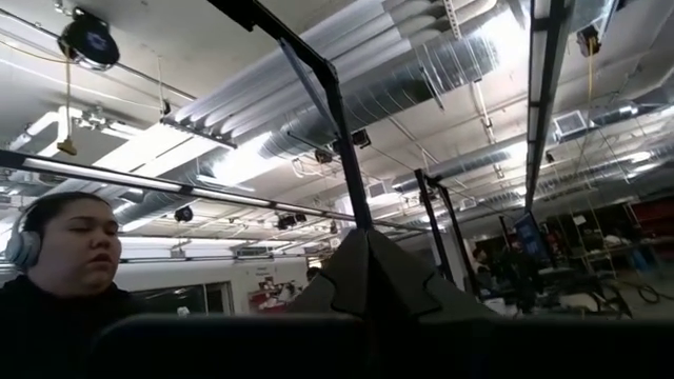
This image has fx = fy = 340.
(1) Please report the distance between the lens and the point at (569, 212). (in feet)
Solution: 16.1ft
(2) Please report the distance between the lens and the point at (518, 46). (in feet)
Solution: 7.7ft
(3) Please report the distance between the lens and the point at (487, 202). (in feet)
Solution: 17.2ft
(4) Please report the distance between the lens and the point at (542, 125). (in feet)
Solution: 10.7ft
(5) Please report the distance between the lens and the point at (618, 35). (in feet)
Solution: 9.8ft
